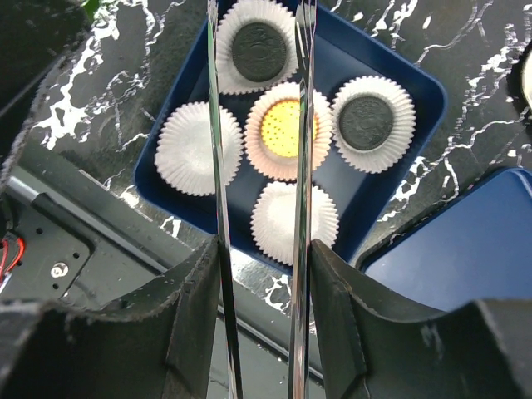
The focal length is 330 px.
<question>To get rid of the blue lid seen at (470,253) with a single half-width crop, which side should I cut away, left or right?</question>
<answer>right</answer>
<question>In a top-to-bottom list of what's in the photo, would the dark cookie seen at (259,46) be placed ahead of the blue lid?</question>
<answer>yes</answer>
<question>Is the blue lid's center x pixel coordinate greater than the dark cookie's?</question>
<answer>yes</answer>
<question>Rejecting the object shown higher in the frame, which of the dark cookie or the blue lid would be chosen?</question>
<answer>the blue lid</answer>
